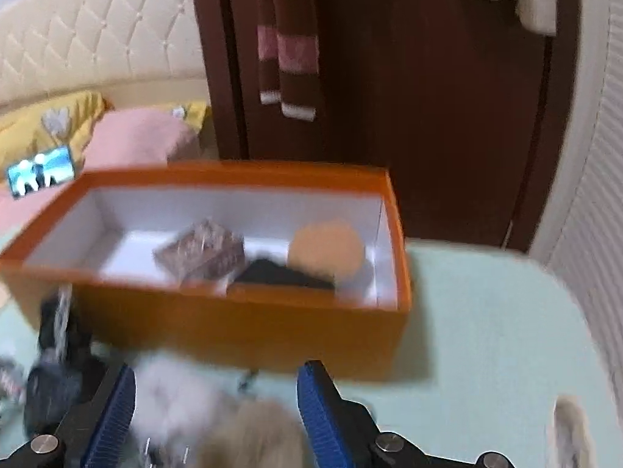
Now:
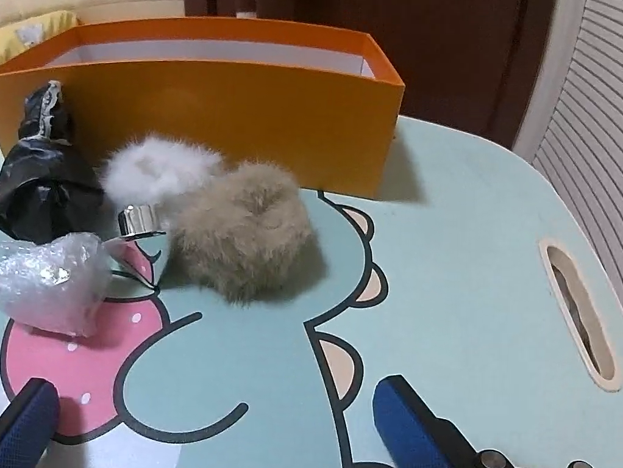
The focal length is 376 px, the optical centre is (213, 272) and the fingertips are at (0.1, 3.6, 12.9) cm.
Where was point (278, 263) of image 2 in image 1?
out of view
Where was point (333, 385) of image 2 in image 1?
out of view
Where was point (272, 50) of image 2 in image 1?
[291, 200]
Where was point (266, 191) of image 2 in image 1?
[263, 438]
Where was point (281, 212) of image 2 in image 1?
[276, 458]
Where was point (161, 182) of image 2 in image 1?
[172, 414]
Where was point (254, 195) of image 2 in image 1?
[252, 445]
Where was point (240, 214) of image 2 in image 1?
[240, 462]
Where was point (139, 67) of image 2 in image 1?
[147, 295]
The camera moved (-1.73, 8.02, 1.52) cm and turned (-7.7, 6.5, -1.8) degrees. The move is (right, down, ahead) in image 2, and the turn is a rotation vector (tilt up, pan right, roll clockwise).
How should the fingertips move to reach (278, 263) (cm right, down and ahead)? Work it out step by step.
In image 1: out of view, so can't triangulate
Estimated depth ≈ 13.2 cm
Right of the camera = (x - centre x) · depth / focal length = (278 - 213) · 13.2 / 376 = 2.3 cm
Down from the camera = (y - centre y) · depth / focal length = (263 - 272) · 13.2 / 376 = -0.3 cm
Offset = (right, down, depth) - fingertips = (2.3, -0.3, 13.2) - (0.1, 3.6, 12.9) = (2.2, -3.9, 0.3) cm
Is that point where the fingertips would close? no
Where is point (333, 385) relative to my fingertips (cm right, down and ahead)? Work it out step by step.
In image 1: out of view, so can't triangulate
Estimated depth ≈ 11.6 cm
Right of the camera ≈ 4.0 cm
Down from the camera ≈ 3.8 cm
Offset = (right, down, depth) - fingertips = (4.0, 3.8, 11.6) - (0.1, 3.6, 12.9) = (3.9, 0.2, -1.3) cm
Is that point where the fingertips would close? maybe
